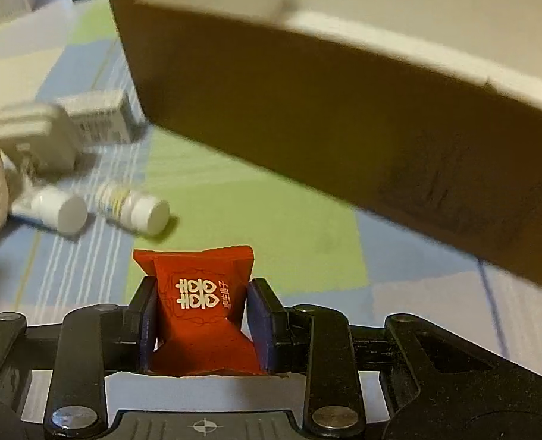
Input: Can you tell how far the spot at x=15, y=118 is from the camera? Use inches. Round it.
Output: 11 in
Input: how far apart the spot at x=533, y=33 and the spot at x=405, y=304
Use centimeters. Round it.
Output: 30 cm
